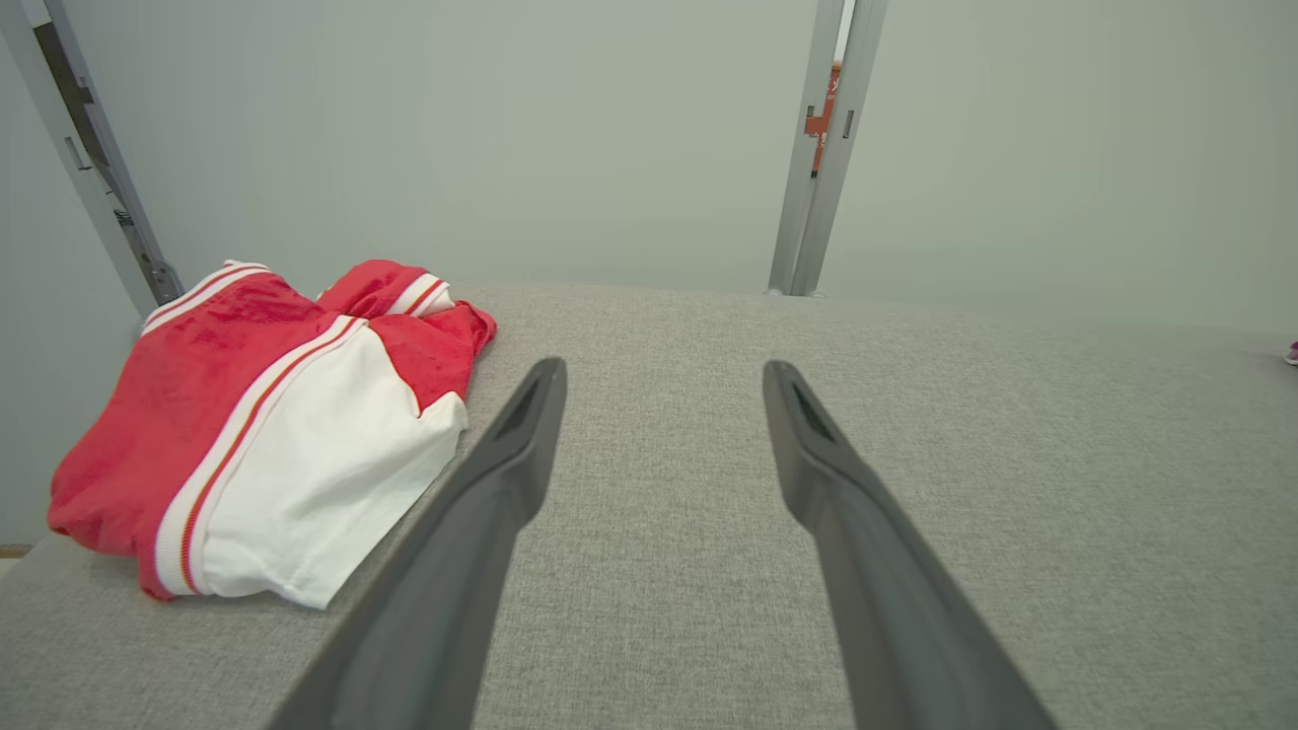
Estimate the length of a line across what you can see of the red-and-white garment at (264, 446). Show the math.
Actual size ≈ 22.0 cm
Opposite edges: (170, 601), (378, 261)
Size in pixels = √((378 − 170)² + (601 − 261)²) = 399 px
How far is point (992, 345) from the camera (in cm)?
38.1
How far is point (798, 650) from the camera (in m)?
0.184
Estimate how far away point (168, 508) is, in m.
0.184
